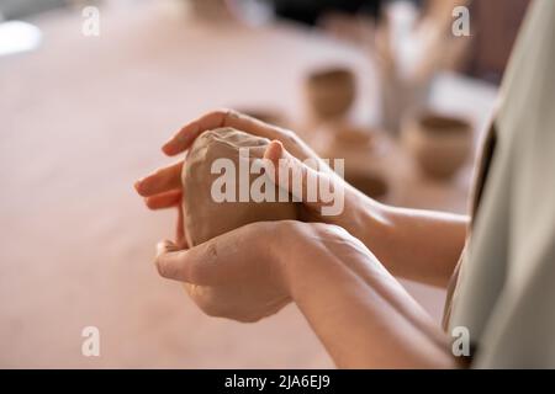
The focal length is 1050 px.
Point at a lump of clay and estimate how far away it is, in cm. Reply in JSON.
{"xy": [204, 180], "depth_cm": 81.4}
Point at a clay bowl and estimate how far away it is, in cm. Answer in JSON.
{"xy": [438, 142], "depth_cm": 152.1}
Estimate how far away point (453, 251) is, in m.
0.842
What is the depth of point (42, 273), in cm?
120.8
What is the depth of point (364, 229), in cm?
84.2
